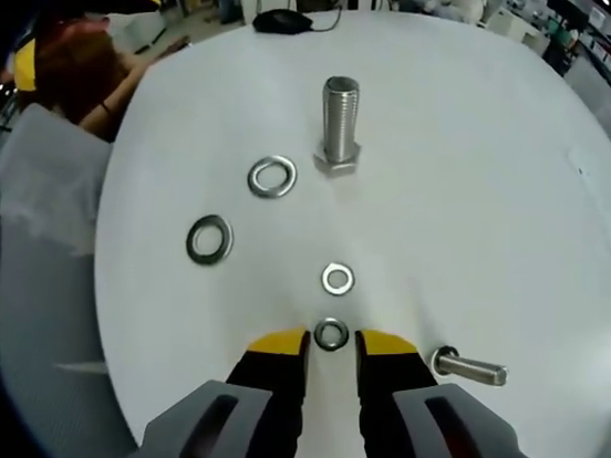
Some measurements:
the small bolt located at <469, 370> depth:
2.9 in.
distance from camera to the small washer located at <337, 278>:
5.3 in.
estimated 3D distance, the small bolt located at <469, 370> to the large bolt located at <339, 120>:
5.7 in.
